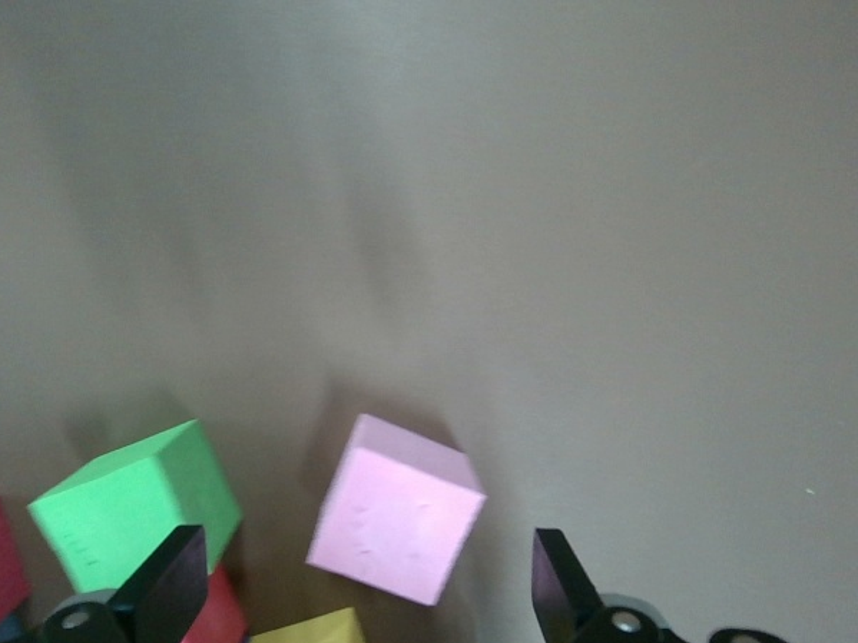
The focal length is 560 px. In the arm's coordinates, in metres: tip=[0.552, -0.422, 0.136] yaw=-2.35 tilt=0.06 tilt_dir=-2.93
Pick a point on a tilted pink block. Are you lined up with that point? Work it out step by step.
Tilted pink block: at (397, 507)
Going straight down, the gripper lands at: (370, 468)
Offset right in the picture ≈ 0.012 m
Offset up in the picture ≈ -0.019 m
Picture right, in the arm's axes = (cos(yaw), sin(yaw)) = (cos(-2.35), sin(-2.35)) = (-0.703, -0.711)
Picture up, in the arm's axes = (-sin(yaw), cos(yaw)) = (0.711, -0.703)
Move = offset right × picture right + offset up × picture up = 0.012 × (-0.703, -0.711) + (-0.019) × (0.711, -0.703) = (-0.022, 0.005) m
New position = tip + move = (0.552, -0.422) + (-0.022, 0.005) = (0.530, -0.417) m
Distance to move = √((-0.022)² + 0.005²) = 0.023 m
Lined up (within 0.02 m)? 0.023 ≥ 0.02, so no
